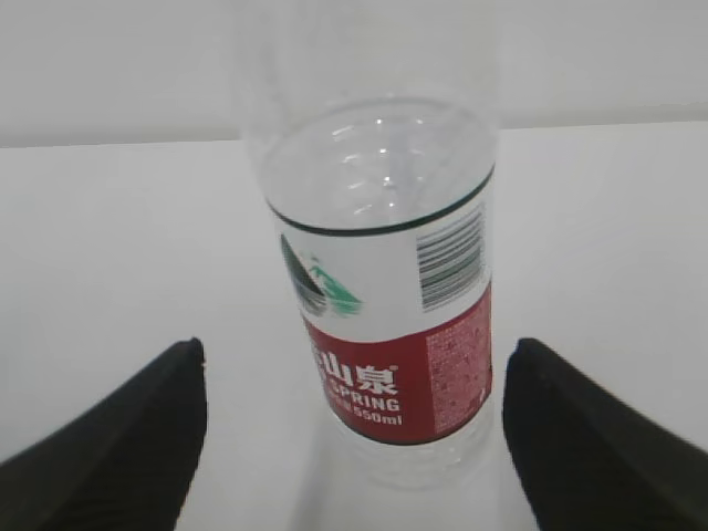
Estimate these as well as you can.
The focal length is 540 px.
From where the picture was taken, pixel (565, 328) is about 25 centimetres away.
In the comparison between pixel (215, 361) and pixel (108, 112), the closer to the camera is pixel (215, 361).
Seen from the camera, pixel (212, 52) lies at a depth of 41 centimetres.
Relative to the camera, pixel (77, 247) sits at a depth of 35 centimetres.
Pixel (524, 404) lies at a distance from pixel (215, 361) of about 19 centimetres.
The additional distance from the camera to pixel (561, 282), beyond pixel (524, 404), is 17 centimetres.
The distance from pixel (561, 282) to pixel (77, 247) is 29 centimetres.
